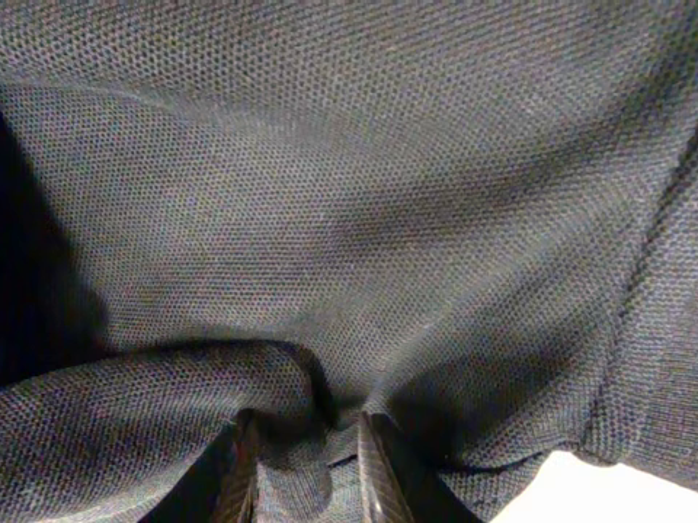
Please give the horizontal and the vertical move that line up the jaws with the clothes @ (293, 218). Use m. Reply in plain English. Answer: I'd say 0.005 meters left and 0.040 meters up.
